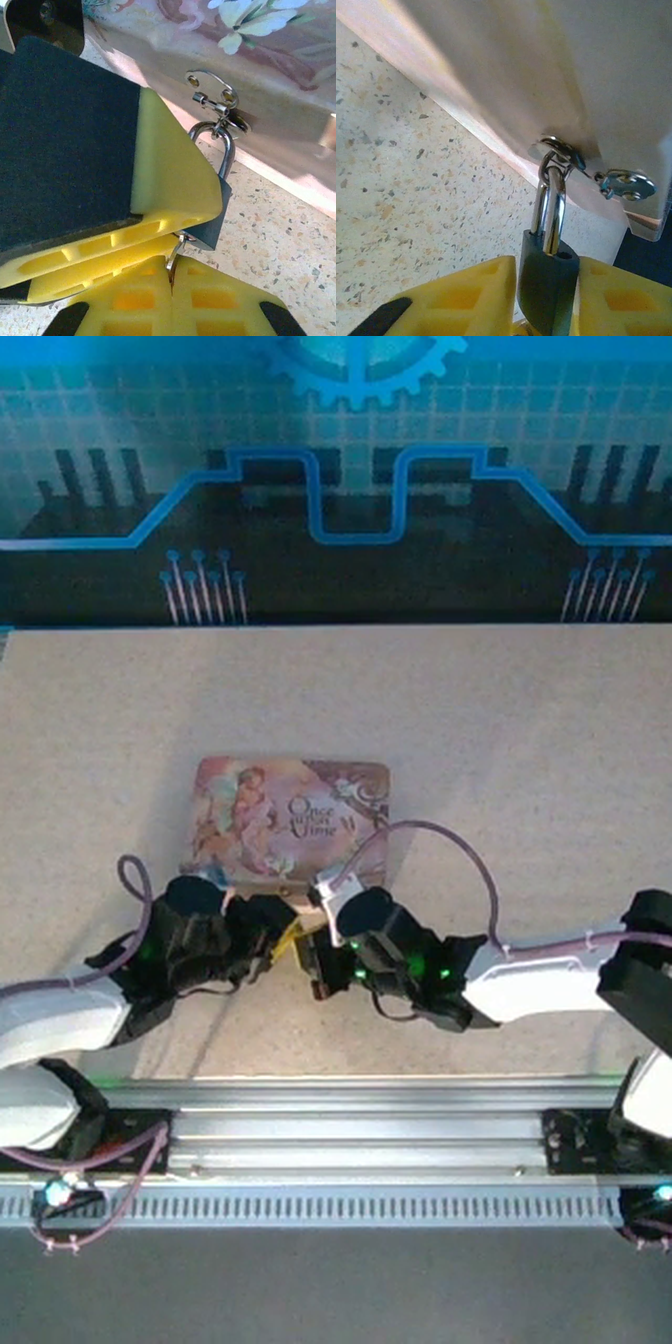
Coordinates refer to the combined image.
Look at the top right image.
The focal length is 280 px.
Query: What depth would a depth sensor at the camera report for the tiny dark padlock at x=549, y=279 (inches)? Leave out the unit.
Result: 3.1
